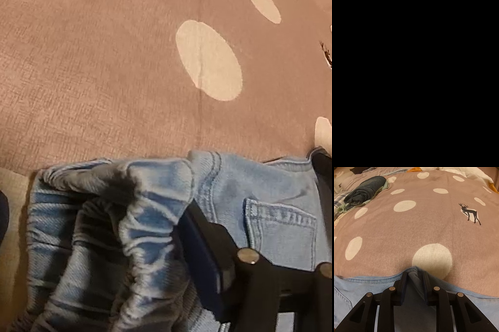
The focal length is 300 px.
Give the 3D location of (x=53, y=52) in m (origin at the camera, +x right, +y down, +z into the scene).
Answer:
(-0.054, -0.056, 0.131)

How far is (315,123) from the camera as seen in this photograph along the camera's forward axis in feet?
0.991

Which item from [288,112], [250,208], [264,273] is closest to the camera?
[264,273]

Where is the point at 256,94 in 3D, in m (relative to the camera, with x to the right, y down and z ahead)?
(0.077, -0.056, 0.235)

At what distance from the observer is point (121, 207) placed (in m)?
0.103

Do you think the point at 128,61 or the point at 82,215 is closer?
the point at 82,215

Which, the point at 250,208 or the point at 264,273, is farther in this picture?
the point at 250,208

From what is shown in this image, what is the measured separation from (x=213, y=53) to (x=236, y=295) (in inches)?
7.16

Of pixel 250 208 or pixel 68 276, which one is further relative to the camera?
pixel 250 208

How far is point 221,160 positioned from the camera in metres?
0.155

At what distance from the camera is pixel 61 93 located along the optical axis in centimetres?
12.9

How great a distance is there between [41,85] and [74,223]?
64mm

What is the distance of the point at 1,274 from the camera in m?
0.096

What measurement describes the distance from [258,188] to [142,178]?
3.68 inches

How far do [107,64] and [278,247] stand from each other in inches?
5.55

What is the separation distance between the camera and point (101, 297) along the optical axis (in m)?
0.106

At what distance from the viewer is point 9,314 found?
9.6 cm

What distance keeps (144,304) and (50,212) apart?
51 mm

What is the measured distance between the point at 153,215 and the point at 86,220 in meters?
0.029

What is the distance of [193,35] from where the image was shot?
8.09 inches

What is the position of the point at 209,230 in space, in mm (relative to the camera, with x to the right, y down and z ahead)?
(15, 21, 96)

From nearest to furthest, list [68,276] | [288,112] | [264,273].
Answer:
[264,273]
[68,276]
[288,112]

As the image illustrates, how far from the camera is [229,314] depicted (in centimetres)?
7.5
